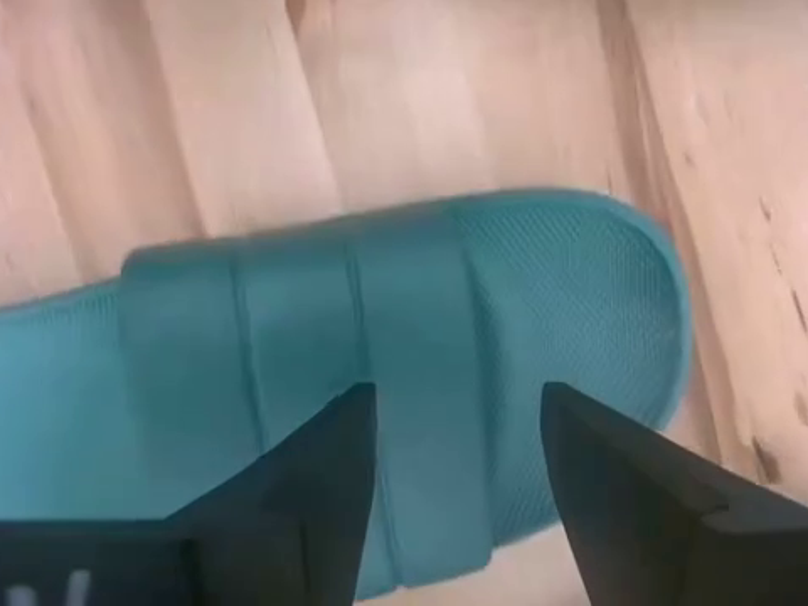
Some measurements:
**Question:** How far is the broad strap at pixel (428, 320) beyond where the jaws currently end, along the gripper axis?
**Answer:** 2.1 cm

